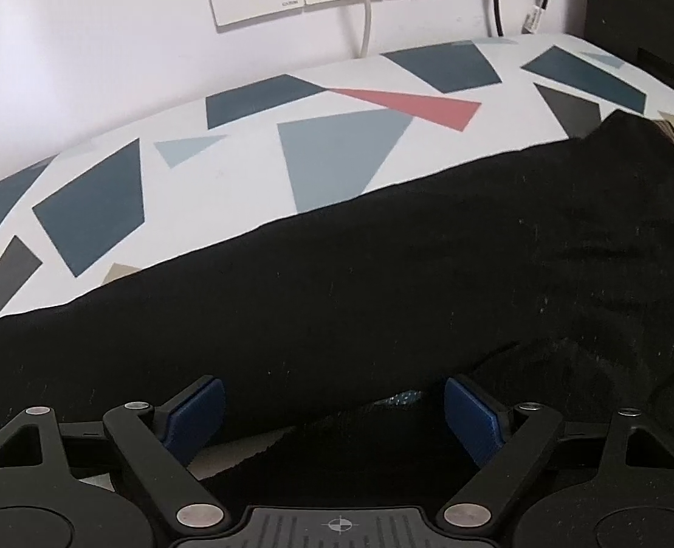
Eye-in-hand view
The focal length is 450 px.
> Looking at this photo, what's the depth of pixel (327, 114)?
341 mm.
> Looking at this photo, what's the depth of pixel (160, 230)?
265 mm.
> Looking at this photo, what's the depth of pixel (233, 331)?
166 mm.
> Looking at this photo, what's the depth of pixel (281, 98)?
371 mm.
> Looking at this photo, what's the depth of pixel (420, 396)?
145 mm.
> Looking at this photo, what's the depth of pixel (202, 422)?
114 mm.
